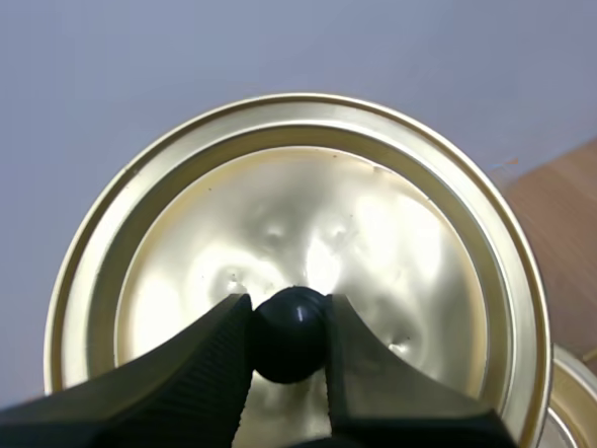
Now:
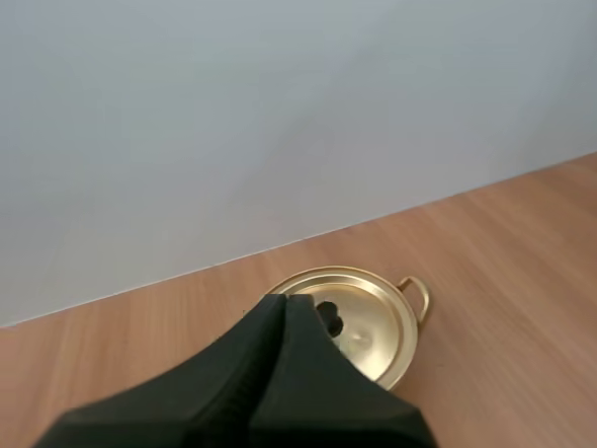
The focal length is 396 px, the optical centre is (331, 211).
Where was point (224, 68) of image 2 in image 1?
[245, 29]
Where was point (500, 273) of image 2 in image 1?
out of view
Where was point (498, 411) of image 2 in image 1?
out of view
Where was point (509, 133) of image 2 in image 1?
out of view
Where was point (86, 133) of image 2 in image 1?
[60, 182]
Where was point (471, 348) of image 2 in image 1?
out of view
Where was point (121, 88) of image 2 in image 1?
[88, 105]
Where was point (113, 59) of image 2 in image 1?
[55, 61]
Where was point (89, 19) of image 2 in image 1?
out of view
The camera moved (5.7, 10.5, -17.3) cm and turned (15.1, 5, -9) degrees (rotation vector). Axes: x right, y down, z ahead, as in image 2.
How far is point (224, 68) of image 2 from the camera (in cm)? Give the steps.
Match in image 1: (245, 29)
Lens distortion: small
Corrected for the turn = (245, 29) rotated by (-15.1, -5, 9) degrees = (237, 129)
Shift in y = 129 - 68 = 61 px
Pixels from centre = 129 - 211 = -82 px
Depth = (focal length * move down - pixels from centre * move ahead) / shift = (396 * 10.5 - (-82) * (-17.3)) / 61 = (4158 - 1418.6) / 61 = 2739.4 / 61 = 44.9 cm
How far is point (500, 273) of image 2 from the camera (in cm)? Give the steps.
Match in image 1: out of view, so can't triangulate
Depth ~ 51.5 cm
